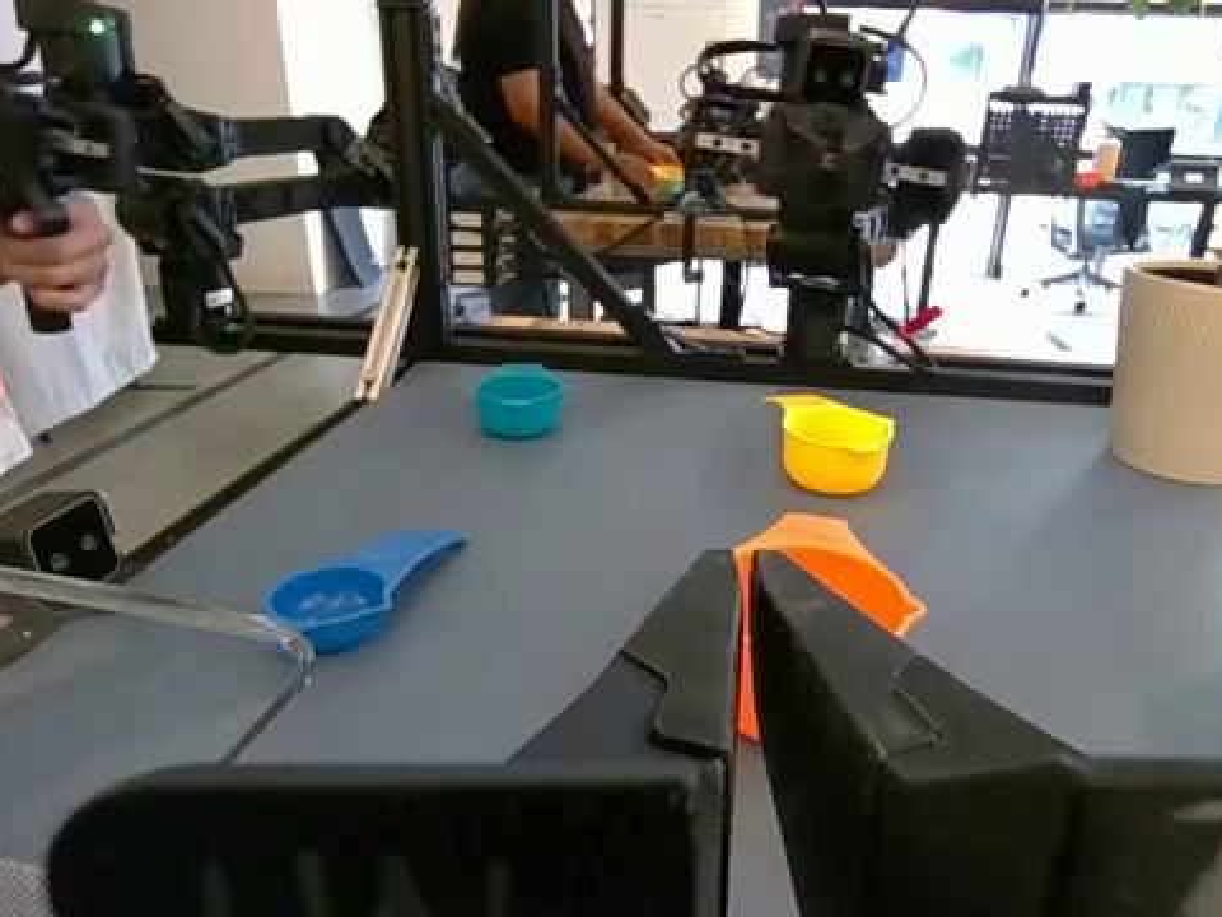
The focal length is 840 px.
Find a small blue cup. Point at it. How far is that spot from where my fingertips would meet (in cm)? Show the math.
Where the fingertips would meet: pixel (766, 614), depth ≈ 10.9 cm
Small blue cup: pixel (518, 393), depth ≈ 66.1 cm
Forward = object depth - fingertip depth = 66.1 - 10.9 = 55.2 cm
Right of the fingertips ≈ -14.1 cm
Down from the fingertips ≈ -7.9 cm
Distance = √(forward² + right² + down²) = √(55.2² + (-14.1)² + (-7.9)²) = 57.5 cm
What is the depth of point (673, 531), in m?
0.499
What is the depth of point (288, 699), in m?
0.345
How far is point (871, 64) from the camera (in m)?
0.530
